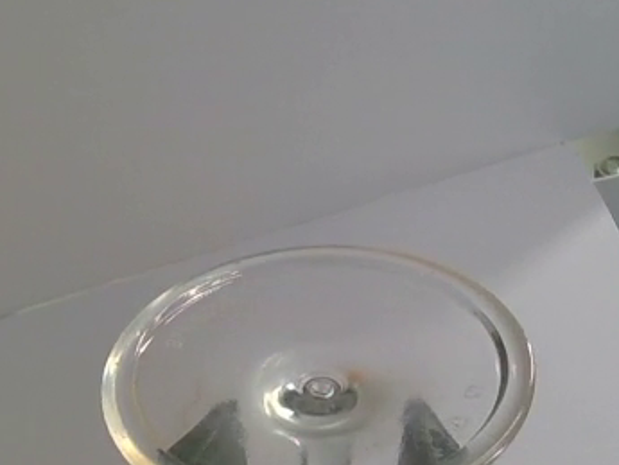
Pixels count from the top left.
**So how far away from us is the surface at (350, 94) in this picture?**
around 29.9 inches

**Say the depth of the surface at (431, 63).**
around 29.6 inches

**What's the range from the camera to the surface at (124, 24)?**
around 24.2 inches

